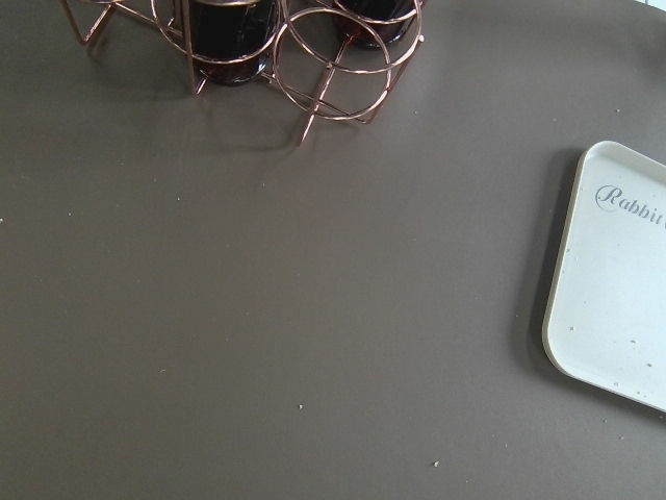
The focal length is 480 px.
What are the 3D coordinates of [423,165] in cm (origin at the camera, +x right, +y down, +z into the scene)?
(7.6, -7.4, 41.0)

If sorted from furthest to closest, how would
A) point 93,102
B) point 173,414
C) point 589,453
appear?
point 589,453 → point 93,102 → point 173,414

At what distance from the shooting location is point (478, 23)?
0.452 m

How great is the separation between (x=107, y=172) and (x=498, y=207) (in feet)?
1.032

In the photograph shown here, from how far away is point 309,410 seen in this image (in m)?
0.351

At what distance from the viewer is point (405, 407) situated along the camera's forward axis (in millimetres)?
367

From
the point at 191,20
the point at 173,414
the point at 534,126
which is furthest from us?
the point at 534,126

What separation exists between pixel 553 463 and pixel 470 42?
1.214 feet

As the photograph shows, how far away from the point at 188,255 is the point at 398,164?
184 millimetres

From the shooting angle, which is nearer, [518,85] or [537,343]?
[537,343]

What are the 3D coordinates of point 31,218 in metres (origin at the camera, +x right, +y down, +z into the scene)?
(-0.208, -0.024, 0.334)

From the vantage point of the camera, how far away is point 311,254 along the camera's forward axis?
14.70 inches

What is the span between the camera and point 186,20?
28.4cm

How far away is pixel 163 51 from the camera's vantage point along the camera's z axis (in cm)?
37.8

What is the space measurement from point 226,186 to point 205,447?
0.187 meters

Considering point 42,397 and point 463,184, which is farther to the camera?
point 463,184

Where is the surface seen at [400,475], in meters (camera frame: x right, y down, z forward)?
(0.049, 0.164, 0.357)

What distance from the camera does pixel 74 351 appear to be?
0.324m

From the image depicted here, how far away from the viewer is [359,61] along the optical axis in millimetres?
415

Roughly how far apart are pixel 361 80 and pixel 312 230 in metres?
0.140

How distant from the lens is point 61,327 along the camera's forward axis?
1.067 feet

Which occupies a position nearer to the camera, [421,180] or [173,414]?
[173,414]

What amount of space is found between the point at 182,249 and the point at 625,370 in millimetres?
381
